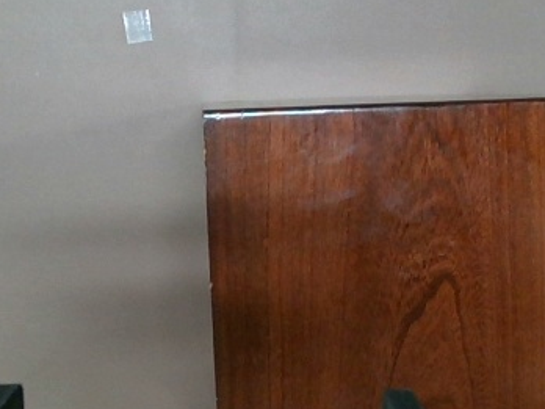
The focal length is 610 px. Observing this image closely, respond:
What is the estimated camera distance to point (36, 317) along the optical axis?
1.961 feet

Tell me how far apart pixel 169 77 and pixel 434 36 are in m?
0.26

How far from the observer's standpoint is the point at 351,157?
38.9 cm

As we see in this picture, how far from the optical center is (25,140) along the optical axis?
566 millimetres

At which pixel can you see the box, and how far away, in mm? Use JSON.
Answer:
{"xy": [393, 307], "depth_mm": 412}

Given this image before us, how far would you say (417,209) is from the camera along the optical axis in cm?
40.1

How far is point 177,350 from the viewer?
0.62 m

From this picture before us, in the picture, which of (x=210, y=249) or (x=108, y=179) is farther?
(x=108, y=179)

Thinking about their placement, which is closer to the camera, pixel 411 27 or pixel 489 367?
pixel 489 367

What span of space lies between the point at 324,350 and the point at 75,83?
340mm

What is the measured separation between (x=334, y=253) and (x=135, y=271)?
0.27 metres

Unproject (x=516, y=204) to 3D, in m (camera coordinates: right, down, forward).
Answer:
(0.160, 0.000, 0.409)

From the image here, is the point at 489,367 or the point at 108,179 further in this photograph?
the point at 108,179

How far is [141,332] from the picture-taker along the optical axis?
61.3cm

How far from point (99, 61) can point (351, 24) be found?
244 millimetres

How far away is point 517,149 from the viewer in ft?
1.32

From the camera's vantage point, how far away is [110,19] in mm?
554

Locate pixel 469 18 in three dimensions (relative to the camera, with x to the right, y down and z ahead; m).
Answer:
(0.192, -0.183, 0.593)
